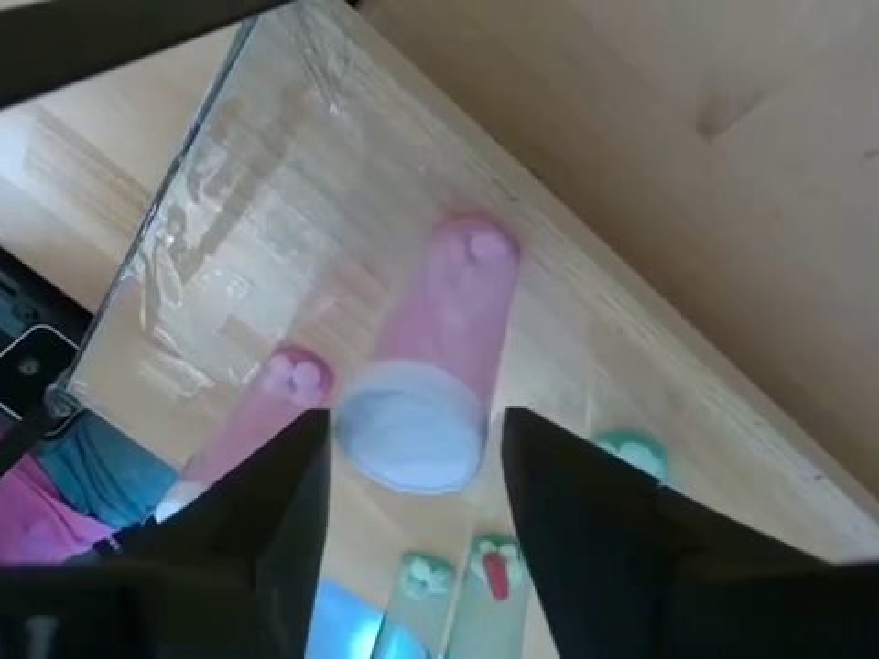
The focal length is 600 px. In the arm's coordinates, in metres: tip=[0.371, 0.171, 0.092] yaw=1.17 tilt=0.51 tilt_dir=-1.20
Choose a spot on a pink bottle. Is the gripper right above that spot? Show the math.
Pink bottle: pixel (418, 412)
Spot straight below the gripper: (432, 429)
Gap right in the picture ≈ -0.003 m
Gap up in the picture ≈ 0.006 m
Picture right, in the arm's axes = (cos(yaw), sin(yaw)) = (cos(1.17), sin(1.17)) = (0.390, 0.921)
Picture up, in the arm's axes = (-sin(yaw), cos(yaw)) = (-0.921, 0.390)
Move = gap right * picture right + gap up * picture up = -0.003 * (0.390, 0.921) + 0.006 * (-0.921, 0.390) = (-0.007, 0.000) m
Target = tip + move = (0.371, 0.171) + (-0.007, 0.000) = (0.364, 0.171) m
Length of the move = sqrt((-0.007)^2 + 0.000^2) = 0.007 m
Lined up (within 0.02 m)? 0.007 < 0.02, so yes
